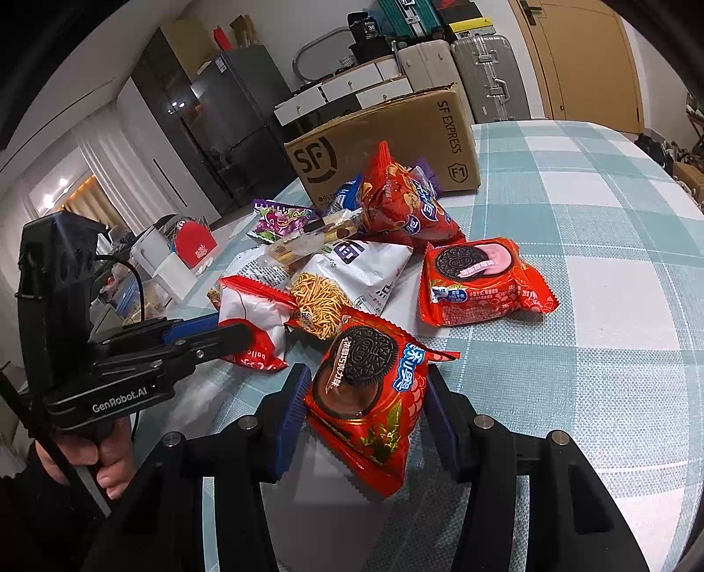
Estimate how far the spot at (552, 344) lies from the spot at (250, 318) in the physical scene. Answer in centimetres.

~17.4 cm

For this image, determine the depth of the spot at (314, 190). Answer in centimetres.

~31.8 cm

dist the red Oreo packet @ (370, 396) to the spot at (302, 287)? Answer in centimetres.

~7.9 cm

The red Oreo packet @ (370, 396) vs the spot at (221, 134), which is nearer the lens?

the red Oreo packet @ (370, 396)

